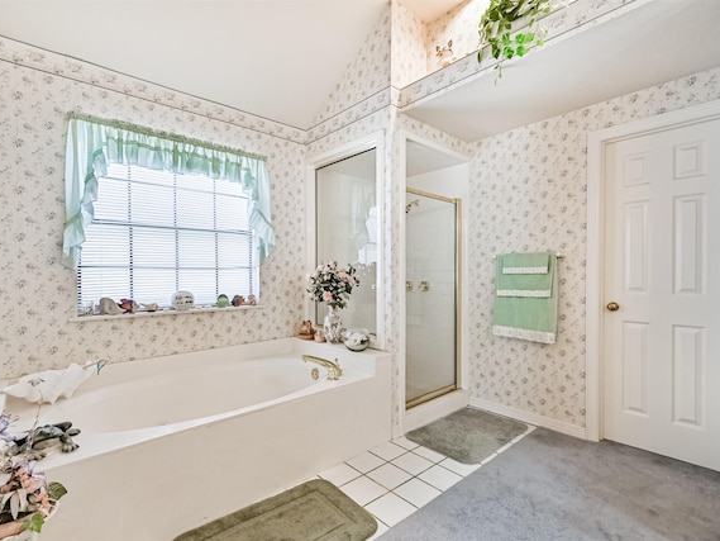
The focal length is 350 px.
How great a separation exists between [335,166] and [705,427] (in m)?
3.09

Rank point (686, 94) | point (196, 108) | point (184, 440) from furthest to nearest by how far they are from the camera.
point (196, 108) > point (686, 94) > point (184, 440)

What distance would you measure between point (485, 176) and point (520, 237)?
0.63 metres

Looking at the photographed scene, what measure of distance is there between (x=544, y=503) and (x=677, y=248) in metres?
1.73

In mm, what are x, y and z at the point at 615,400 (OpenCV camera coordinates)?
(1755, 899, 2492)

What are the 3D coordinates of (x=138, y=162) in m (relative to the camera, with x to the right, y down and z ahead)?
(-1.52, -0.73, 2.32)

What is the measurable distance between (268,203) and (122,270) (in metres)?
1.21

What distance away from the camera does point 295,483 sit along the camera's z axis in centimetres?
193

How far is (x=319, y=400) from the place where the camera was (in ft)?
6.84

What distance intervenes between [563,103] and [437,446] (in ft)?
8.31

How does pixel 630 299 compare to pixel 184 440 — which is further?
pixel 630 299

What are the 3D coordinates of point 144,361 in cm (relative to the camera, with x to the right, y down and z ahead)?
(-150, 63, 237)

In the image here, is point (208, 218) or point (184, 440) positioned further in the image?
point (208, 218)

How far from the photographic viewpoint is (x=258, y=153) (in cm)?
294

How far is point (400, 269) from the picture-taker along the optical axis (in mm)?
2611

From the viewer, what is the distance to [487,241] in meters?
3.10

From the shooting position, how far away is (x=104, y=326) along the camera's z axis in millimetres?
2239

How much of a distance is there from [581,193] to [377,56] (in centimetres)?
180

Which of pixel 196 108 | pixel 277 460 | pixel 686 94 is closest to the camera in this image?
pixel 277 460

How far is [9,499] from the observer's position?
2.89 feet

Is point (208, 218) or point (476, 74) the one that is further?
point (208, 218)

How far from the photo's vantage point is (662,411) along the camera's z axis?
91.1 inches

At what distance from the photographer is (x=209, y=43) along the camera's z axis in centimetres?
237
